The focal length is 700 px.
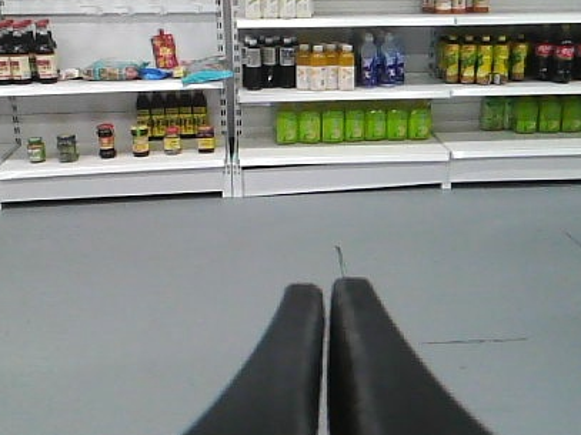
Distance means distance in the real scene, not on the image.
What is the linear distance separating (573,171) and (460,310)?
1243mm

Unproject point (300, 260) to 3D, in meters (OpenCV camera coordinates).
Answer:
(0.034, 0.139, 2.321)

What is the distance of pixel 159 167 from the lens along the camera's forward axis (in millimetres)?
2779

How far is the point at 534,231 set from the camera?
2.498m

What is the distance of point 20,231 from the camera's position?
2579 millimetres

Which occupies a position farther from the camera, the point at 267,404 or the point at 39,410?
the point at 39,410

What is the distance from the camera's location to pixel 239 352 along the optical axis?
1.828 metres

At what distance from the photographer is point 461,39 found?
2899 mm

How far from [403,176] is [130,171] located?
1089 mm

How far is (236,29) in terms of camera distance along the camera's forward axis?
2.745 meters

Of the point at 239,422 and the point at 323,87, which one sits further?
the point at 323,87

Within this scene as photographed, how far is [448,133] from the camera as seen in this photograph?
3155 mm

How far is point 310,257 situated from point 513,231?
748 mm

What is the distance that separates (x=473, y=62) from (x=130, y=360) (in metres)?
1.851

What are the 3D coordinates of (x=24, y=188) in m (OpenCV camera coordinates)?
(-1.008, -0.113, 2.766)

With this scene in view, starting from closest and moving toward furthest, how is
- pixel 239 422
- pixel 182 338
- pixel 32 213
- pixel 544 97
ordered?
pixel 239 422, pixel 182 338, pixel 32 213, pixel 544 97

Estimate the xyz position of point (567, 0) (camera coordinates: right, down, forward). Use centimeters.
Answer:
(123.3, -96.4, 302.9)

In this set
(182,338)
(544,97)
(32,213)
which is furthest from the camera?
(544,97)

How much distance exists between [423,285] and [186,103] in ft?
4.657

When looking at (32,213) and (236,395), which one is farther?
(32,213)

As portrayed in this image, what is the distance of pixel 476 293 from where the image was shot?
209.6 cm

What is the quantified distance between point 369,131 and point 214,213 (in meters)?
0.774

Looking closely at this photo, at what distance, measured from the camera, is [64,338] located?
192.0cm
